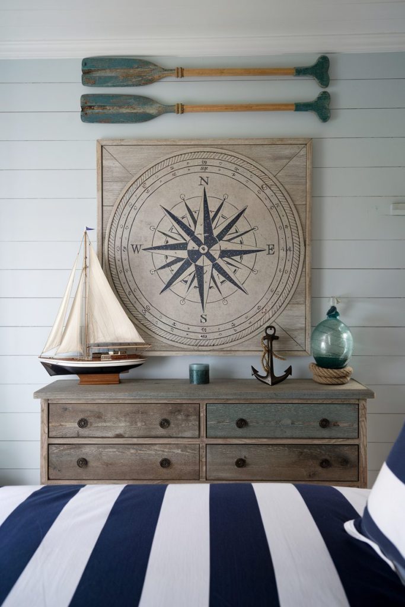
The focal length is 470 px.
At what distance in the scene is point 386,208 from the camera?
2523 millimetres

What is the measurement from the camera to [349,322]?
255cm

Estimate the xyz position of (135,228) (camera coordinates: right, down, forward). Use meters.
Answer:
(-0.36, -0.40, 2.53)

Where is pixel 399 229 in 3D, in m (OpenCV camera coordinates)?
(1.06, -0.40, 2.53)

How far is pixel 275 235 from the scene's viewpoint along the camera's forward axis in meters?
2.51

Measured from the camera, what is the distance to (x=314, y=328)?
2449 mm

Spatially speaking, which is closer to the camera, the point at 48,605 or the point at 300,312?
the point at 48,605

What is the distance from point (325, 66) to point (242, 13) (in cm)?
51

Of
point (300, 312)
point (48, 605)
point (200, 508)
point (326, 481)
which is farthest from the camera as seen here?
point (300, 312)

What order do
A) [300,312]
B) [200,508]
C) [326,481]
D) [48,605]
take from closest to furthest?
[48,605], [200,508], [326,481], [300,312]

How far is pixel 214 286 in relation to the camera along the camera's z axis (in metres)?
2.52

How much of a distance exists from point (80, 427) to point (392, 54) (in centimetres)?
248

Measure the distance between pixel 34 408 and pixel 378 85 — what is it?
2546 mm

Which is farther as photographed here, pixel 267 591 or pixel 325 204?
pixel 325 204

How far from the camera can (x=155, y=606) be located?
2.46 ft

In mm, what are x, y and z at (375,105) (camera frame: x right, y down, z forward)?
(922, -1053, 2512)

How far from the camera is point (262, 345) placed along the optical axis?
7.91ft

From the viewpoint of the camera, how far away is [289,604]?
0.75 m

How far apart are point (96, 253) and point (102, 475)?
3.70 ft

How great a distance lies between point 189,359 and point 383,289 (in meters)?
1.12

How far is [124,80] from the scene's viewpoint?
2525 millimetres

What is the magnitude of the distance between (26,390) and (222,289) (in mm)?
1206
